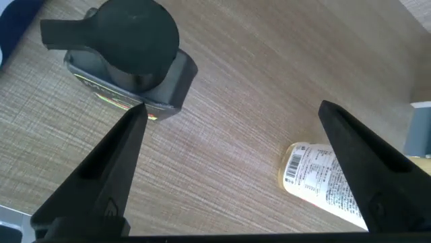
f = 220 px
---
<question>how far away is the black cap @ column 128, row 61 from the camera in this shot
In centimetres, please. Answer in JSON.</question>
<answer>{"answer_cm": 8.1}</answer>
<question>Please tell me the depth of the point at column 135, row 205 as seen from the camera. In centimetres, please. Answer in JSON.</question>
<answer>{"answer_cm": 20.1}</answer>
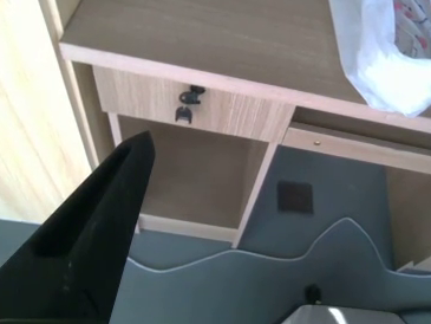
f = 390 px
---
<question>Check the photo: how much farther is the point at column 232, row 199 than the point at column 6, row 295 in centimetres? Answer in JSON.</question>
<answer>{"answer_cm": 95.9}</answer>
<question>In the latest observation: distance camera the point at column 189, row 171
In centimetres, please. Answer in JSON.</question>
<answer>{"answer_cm": 107.0}</answer>
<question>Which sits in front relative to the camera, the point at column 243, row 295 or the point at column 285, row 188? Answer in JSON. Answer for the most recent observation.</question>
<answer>{"answer": "point at column 243, row 295"}</answer>
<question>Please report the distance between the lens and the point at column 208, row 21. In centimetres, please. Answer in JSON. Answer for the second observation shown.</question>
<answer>{"answer_cm": 55.5}</answer>
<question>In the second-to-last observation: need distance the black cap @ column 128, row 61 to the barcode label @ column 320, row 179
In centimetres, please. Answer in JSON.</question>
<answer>{"answer_cm": 19.2}</answer>
